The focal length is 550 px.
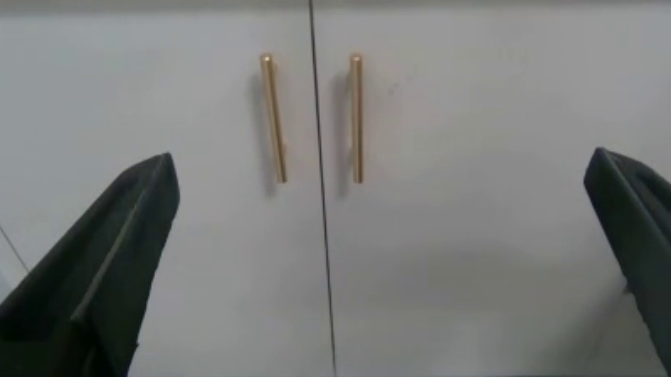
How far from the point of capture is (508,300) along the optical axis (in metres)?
0.79

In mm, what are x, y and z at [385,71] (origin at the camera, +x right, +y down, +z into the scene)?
(49, -113, 533)

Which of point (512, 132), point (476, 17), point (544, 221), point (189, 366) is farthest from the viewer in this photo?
point (189, 366)

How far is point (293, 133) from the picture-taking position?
587 mm

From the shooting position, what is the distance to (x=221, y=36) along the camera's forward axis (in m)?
0.51

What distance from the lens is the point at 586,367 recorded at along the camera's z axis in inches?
36.21

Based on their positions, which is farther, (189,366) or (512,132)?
(189,366)

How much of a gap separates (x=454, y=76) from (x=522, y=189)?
0.601 feet

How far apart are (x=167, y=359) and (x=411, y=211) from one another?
19.58 inches

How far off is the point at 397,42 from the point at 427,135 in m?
0.12

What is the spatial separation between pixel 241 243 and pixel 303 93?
241mm

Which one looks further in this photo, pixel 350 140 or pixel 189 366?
pixel 189 366

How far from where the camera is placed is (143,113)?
565mm

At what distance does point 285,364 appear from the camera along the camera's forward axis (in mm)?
913

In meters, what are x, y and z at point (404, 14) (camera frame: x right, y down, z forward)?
(0.062, -0.156, 0.493)

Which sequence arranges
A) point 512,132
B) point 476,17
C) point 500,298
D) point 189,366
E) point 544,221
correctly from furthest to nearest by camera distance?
point 189,366
point 500,298
point 544,221
point 512,132
point 476,17

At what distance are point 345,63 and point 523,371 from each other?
2.197 feet

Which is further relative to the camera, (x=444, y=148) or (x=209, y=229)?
(x=209, y=229)

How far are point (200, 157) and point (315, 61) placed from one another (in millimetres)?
173

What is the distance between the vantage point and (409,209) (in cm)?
66.4

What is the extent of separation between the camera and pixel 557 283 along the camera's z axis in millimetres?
764

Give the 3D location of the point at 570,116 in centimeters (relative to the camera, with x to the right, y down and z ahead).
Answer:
(24.7, -7.5, 57.1)

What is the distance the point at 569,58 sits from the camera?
0.52 meters
